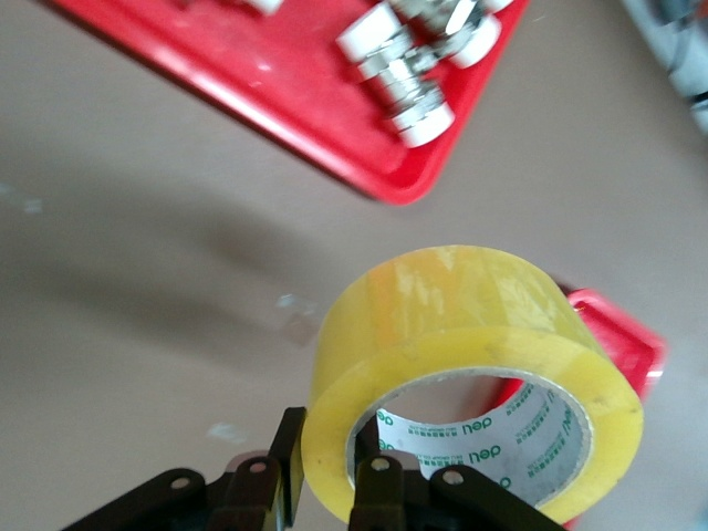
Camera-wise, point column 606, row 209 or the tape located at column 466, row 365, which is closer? The tape located at column 466, row 365
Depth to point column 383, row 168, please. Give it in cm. 38.6cm
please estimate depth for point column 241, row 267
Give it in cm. 35.4cm
